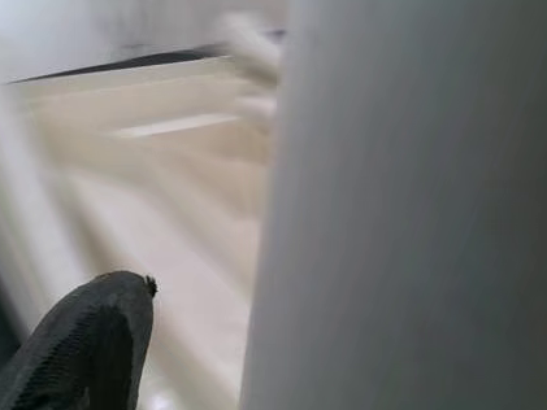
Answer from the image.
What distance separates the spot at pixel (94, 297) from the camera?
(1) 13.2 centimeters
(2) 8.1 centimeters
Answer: (2)
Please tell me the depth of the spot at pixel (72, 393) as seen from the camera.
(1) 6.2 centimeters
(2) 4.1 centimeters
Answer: (1)
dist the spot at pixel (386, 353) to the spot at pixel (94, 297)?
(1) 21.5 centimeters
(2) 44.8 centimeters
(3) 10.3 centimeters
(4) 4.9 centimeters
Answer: (4)
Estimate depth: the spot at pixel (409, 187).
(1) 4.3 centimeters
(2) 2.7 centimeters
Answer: (1)
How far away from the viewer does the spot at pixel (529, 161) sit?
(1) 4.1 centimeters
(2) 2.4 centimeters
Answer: (1)
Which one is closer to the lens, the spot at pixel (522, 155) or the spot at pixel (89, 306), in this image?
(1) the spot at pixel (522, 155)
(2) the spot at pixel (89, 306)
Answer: (1)
